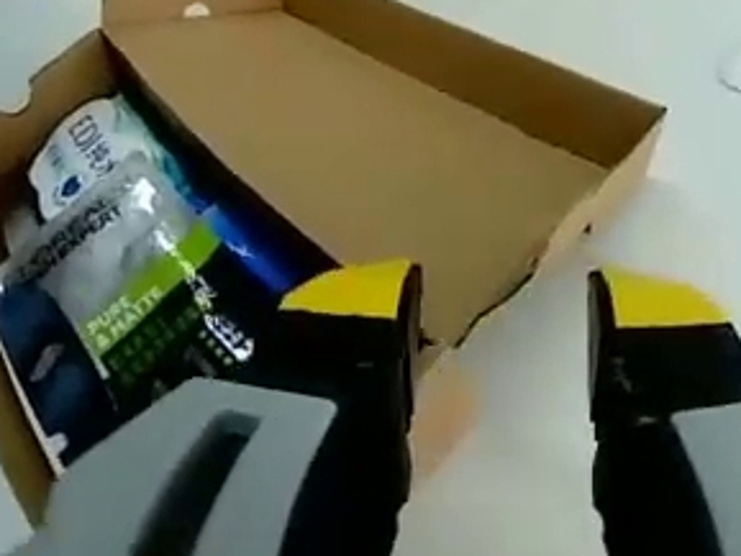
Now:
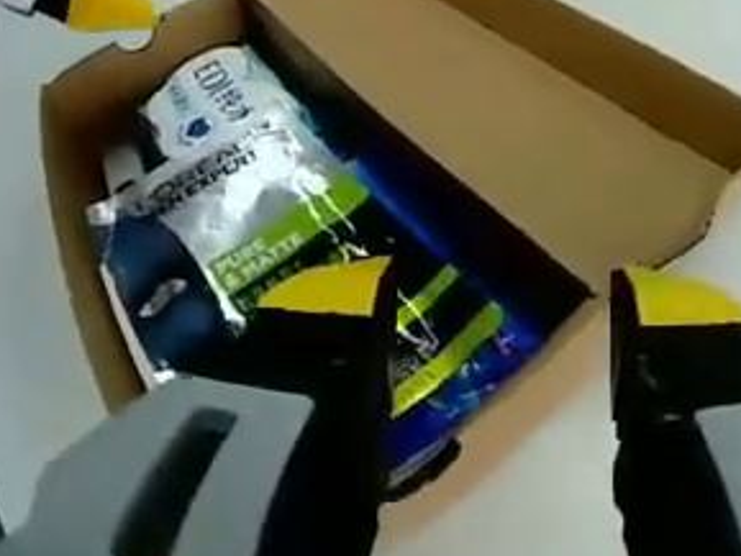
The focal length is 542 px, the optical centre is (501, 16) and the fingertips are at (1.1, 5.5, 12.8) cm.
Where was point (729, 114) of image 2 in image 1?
[609, 111]
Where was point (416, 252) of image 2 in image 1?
[269, 297]
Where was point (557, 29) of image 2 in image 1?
[426, 44]
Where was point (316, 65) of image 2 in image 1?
[169, 112]
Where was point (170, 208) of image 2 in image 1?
[47, 272]
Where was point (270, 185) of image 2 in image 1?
[133, 241]
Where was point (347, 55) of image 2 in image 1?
[201, 96]
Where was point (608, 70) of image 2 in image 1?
[481, 80]
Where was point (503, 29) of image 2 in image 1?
[374, 50]
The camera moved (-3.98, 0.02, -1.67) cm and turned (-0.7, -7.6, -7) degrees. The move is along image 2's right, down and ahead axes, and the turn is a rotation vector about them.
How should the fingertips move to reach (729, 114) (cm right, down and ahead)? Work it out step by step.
Same point in image 1: (609, 111)
Lens distortion: too large to triangulate
Depth ≈ 26.7 cm
Right of the camera ≈ 12.1 cm
Down from the camera ≈ 5.2 cm
From the fingertips = (right, down, depth) - fingertips = (12.1, 5.2, 26.7) - (1.1, 5.5, 12.8) = (11.0, -0.3, 13.9) cm
Between the fingers? no
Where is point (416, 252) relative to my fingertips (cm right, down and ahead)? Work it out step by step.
Same point in image 1: (269, 297)
Lens distortion: too large to triangulate
Depth ≈ 18.6 cm
Right of the camera ≈ -3.1 cm
Down from the camera ≈ 8.8 cm
From the fingertips = (right, down, depth) - fingertips = (-3.1, 8.8, 18.6) - (1.1, 5.5, 12.8) = (-4.2, 3.3, 5.8) cm
Between the fingers? no
